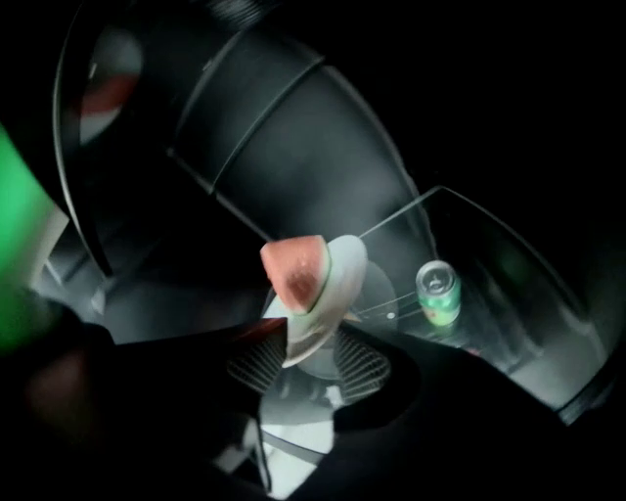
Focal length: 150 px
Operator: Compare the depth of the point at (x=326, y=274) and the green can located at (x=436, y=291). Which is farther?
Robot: the green can located at (x=436, y=291)
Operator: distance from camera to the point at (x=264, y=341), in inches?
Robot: 2.8 in
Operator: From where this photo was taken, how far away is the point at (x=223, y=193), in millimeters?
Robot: 239 mm
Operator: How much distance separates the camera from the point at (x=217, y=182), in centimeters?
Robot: 22.7 cm
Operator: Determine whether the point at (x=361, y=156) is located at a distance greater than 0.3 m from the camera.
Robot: no
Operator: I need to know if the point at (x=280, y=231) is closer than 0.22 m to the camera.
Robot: no
